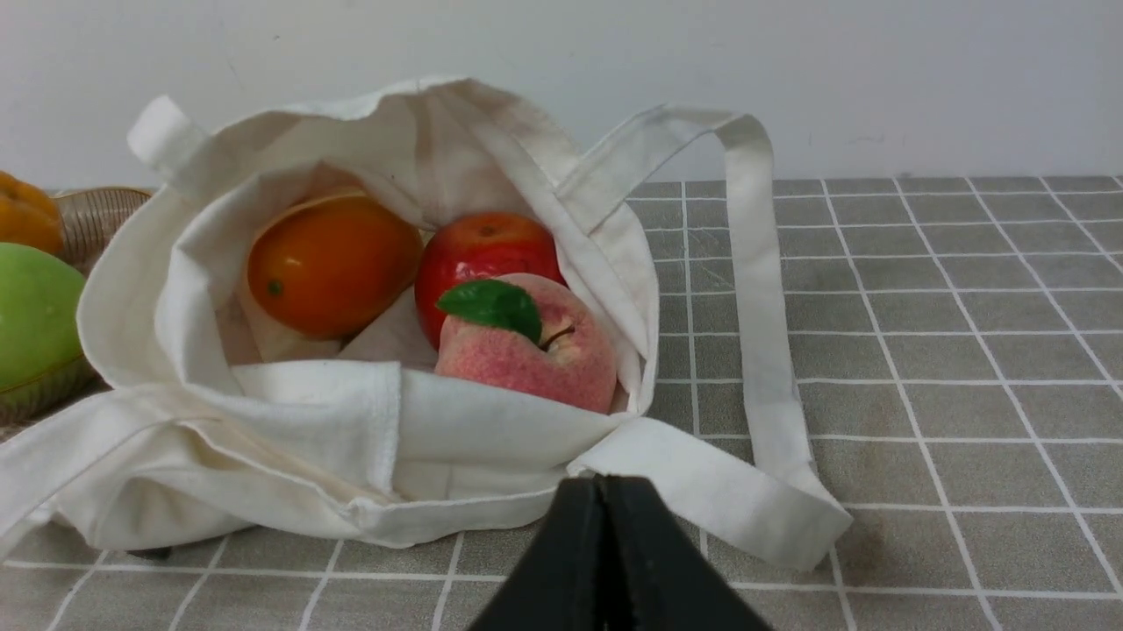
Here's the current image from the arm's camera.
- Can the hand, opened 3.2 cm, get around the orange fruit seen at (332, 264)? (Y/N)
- N
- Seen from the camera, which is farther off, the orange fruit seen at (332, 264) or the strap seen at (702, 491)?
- the orange fruit
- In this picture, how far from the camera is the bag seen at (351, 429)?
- about 9.7 in
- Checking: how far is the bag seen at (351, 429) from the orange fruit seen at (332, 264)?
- about 4.1 in
